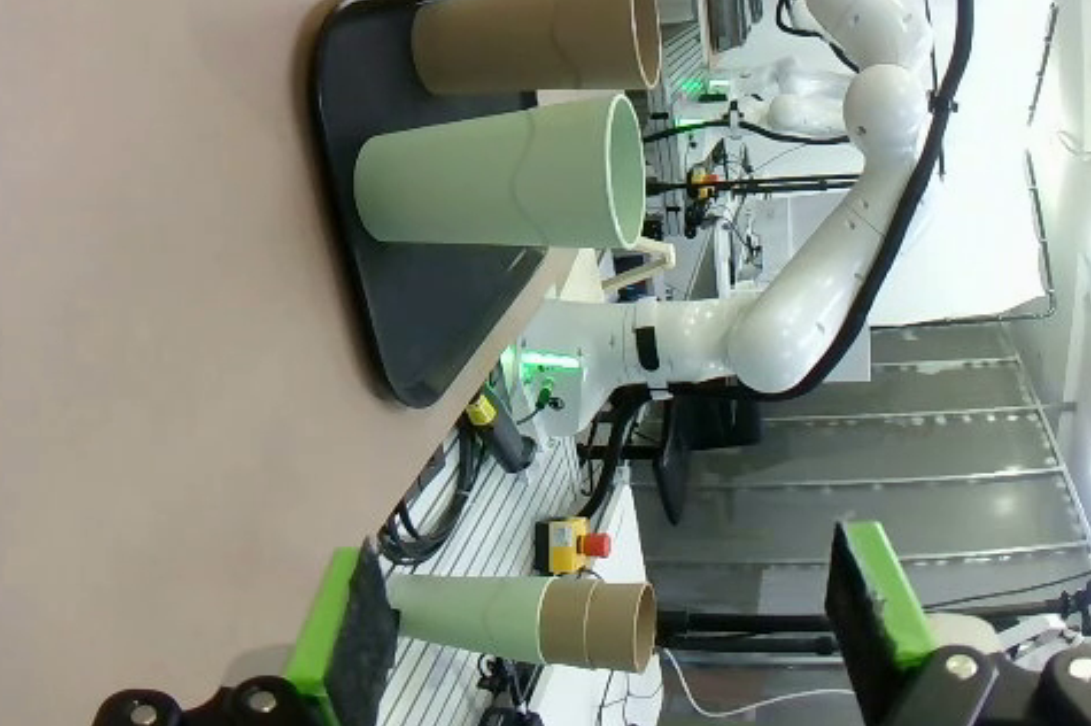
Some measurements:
Input: the mint cup seen at (552, 173) how wide
A) 2.7 in B) 5.3 in C) 10.5 in
Output: A)
Input: I'm curious how long the mint cup seen at (552, 173) is.
A) 13.8 in B) 6.5 in
Output: B)
Input: Please identify which of the mint cup seen at (552, 173) and the black tray is nearest the camera.
A) the black tray B) the mint cup
Output: B)
